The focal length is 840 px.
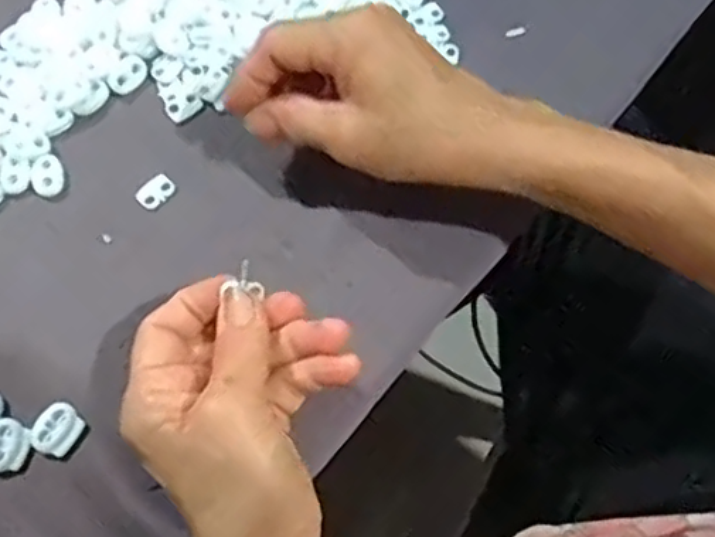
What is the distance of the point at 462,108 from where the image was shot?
1.096ft

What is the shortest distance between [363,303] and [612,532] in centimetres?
17.7

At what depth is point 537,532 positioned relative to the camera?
1.405ft

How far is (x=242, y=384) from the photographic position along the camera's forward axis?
30.3cm

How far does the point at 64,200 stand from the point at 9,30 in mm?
109

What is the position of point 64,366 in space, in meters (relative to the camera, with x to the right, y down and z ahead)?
(-0.131, 0.044, 0.367)

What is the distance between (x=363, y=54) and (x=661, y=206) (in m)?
0.132

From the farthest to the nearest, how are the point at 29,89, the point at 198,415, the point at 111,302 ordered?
the point at 29,89 → the point at 111,302 → the point at 198,415

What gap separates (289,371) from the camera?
1.110ft

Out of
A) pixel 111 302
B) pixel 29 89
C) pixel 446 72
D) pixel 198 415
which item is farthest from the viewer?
pixel 29 89

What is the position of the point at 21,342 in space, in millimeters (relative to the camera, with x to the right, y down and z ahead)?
(-152, 33, 371)

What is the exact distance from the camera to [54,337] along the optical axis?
0.372 metres

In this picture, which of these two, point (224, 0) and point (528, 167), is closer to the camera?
point (528, 167)

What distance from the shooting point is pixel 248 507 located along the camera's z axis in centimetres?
28.5

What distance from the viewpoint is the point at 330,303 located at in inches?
14.90

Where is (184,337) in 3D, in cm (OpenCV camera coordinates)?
(-6.9, 2.8, 33.2)

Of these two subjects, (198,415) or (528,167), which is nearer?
(198,415)

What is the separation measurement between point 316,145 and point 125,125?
0.122m

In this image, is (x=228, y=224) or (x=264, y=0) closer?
(x=228, y=224)

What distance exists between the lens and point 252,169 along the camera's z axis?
41.3 centimetres

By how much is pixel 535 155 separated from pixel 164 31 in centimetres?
21.2

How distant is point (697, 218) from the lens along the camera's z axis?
33.4 centimetres

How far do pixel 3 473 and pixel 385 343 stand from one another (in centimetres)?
17.2
